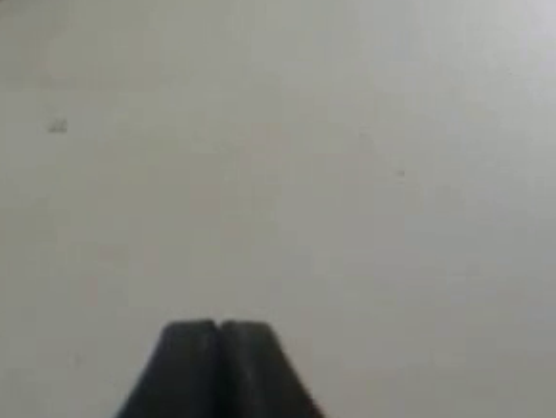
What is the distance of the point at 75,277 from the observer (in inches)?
8.17

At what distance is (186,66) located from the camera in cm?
22.6

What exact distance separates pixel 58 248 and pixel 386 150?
0.304 ft

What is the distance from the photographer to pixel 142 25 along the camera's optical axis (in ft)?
0.728

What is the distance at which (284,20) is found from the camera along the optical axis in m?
0.241

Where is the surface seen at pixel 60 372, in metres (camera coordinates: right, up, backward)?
(-0.047, -0.035, -0.204)

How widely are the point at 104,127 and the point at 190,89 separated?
0.024 metres

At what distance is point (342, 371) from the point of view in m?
0.237

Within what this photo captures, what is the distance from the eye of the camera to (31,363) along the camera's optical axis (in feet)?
0.659

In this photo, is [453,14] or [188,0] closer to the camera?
[188,0]

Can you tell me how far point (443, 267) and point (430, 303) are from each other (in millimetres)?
11

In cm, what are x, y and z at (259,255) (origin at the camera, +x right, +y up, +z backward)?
(-0.4, -1.1, -23.0)

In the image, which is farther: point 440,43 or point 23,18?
point 440,43

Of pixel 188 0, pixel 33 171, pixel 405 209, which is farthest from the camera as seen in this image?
pixel 405 209

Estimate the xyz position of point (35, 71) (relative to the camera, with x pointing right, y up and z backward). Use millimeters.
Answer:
(-55, 31, -208)

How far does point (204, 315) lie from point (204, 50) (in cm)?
6.4

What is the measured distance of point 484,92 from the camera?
0.888 feet

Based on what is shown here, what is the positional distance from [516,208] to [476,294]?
29mm

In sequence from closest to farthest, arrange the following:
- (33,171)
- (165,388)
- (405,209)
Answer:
1. (165,388)
2. (33,171)
3. (405,209)

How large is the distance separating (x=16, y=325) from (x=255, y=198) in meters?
0.065

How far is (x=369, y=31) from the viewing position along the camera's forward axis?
0.833ft

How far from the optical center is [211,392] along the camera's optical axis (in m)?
0.098

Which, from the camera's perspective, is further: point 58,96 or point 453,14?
point 453,14
